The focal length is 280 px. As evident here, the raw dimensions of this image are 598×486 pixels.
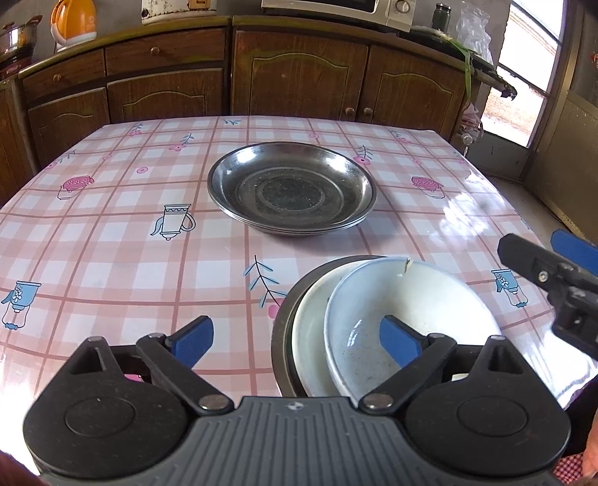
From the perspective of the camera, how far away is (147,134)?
1.529 ft

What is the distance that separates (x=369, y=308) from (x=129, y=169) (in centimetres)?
41.0

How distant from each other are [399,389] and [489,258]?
35.4 cm

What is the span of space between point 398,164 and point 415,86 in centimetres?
43.6

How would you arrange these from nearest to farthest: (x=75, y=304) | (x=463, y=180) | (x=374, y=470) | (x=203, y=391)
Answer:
(x=374, y=470) < (x=203, y=391) < (x=75, y=304) < (x=463, y=180)

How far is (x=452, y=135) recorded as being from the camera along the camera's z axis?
32.54 inches

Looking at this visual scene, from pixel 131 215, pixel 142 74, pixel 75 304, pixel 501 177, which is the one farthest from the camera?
pixel 501 177

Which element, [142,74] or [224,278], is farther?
[142,74]

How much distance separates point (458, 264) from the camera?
0.304 metres

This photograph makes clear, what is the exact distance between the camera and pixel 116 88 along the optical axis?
574mm

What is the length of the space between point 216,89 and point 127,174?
446 millimetres

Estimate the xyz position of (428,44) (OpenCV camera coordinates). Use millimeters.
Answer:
(434, -692, 644)

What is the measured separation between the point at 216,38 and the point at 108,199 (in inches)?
21.35

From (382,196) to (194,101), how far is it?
0.609m

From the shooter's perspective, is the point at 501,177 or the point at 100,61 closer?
the point at 100,61

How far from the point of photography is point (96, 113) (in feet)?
1.969

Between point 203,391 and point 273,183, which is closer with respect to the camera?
point 203,391

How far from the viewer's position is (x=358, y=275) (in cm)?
17.6

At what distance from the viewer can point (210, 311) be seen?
23.1cm

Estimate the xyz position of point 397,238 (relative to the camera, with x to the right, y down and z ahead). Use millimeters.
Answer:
(122, -20, 322)

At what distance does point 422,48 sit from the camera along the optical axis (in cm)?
58.1

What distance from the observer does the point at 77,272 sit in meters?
0.232

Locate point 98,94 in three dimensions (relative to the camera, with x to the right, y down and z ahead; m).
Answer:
(-0.589, -0.474, 0.563)
